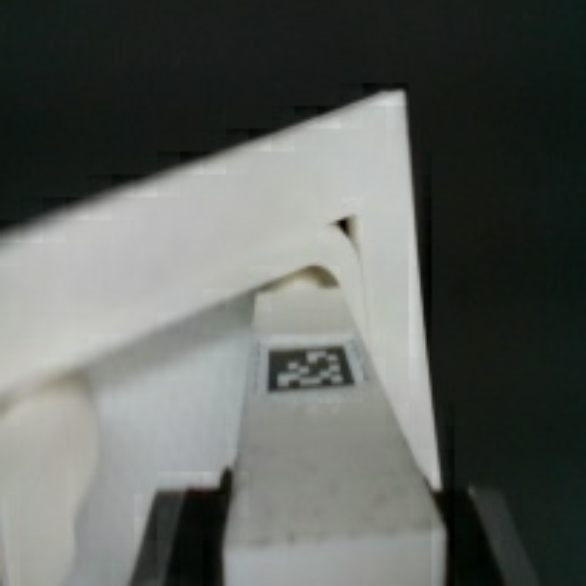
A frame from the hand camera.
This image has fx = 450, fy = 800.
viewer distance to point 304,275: 16.5 centimetres
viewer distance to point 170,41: 17.7 centimetres
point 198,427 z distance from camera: 19.7 centimetres
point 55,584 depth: 15.5 centimetres
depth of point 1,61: 17.5 centimetres
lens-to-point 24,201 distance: 18.2 centimetres
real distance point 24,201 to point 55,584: 8.5 centimetres
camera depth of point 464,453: 20.6 centimetres
